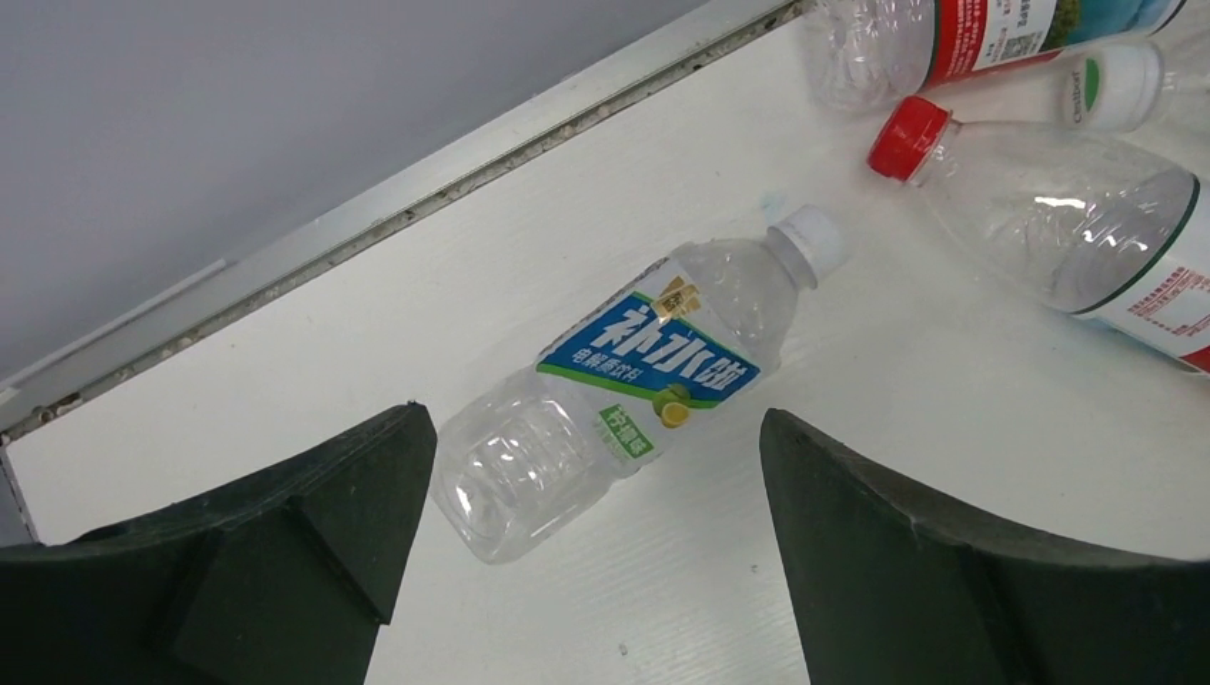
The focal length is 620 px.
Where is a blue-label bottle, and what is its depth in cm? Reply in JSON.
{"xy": [614, 393], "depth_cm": 24.0}
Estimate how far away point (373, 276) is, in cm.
32.7
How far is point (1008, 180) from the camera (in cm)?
24.2
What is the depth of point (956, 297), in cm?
28.1
